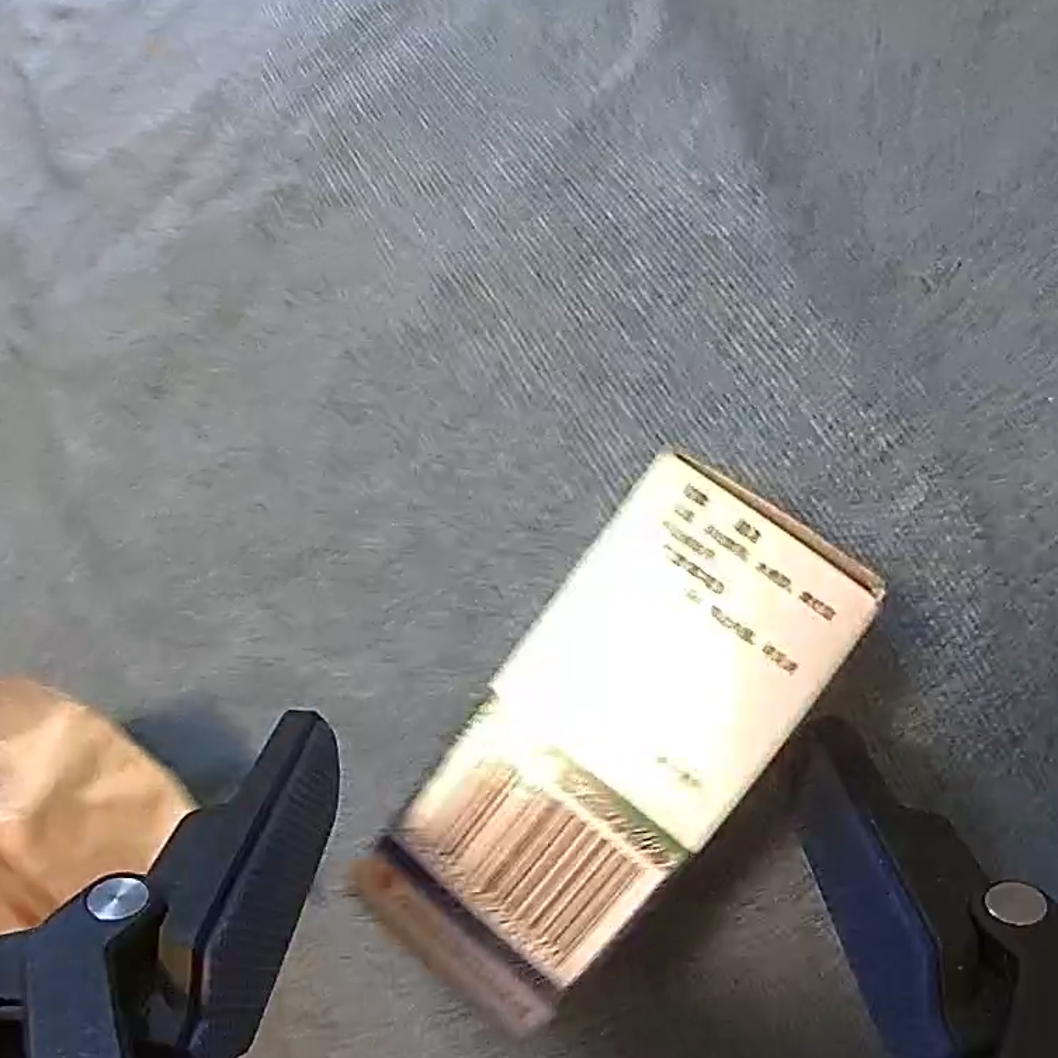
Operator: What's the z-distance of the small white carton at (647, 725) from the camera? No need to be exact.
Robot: 11 cm
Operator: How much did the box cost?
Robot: Can't tell from the photo.
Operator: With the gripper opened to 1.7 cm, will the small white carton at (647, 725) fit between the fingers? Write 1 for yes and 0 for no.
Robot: 0
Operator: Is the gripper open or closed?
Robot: The gripper is open.
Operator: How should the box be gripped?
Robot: Gently, by its long sides.
